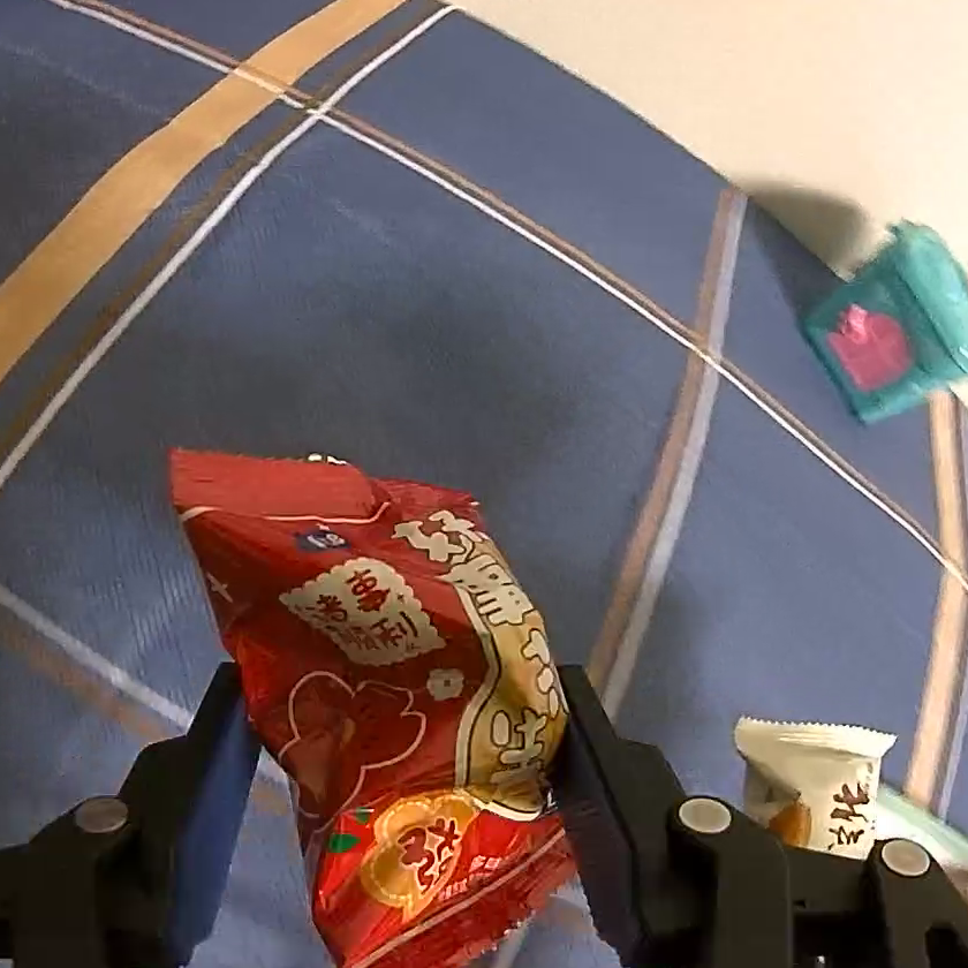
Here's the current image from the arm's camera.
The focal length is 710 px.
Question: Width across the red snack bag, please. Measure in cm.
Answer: 4 cm

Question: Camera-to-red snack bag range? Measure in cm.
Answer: 10 cm

